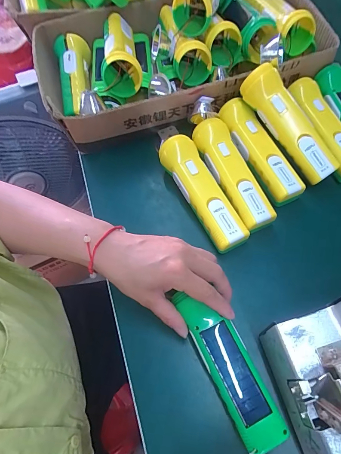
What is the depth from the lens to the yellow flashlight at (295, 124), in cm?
38.2
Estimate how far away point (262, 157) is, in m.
0.374
